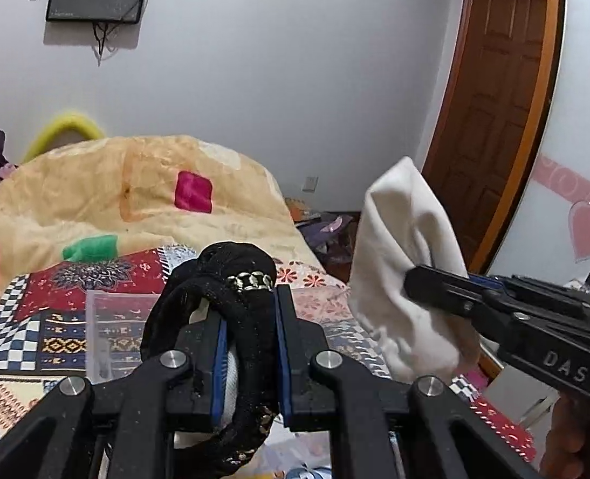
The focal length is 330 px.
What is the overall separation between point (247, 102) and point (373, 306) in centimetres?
147.7

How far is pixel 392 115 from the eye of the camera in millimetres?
1936

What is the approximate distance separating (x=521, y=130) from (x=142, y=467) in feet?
6.82

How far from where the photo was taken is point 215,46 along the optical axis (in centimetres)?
124.1

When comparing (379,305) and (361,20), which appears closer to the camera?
(379,305)

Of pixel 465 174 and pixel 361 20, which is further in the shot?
pixel 465 174

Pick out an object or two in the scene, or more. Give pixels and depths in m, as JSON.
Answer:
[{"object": "wooden door", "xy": [500, 101], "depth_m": 1.590}, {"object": "white bag", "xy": [403, 263], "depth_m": 0.169}, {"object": "patchwork bedspread", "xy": [47, 327], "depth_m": 0.263}, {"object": "folded cream quilt", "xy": [144, 198], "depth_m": 0.604}]

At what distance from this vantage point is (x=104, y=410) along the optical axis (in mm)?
61

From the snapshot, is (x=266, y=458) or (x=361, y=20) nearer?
(x=266, y=458)

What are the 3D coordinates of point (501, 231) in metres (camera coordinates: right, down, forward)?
(0.824, -0.012, 1.134)

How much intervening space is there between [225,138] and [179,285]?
151.8 cm

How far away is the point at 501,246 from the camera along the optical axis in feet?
3.80

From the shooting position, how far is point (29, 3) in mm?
727

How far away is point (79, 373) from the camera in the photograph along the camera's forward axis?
0.763 ft

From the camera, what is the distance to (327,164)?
1893 millimetres

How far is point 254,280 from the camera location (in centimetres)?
10.9

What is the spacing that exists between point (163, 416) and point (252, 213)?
70.1cm

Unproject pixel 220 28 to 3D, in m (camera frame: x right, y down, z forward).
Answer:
(-0.303, -0.915, 1.204)
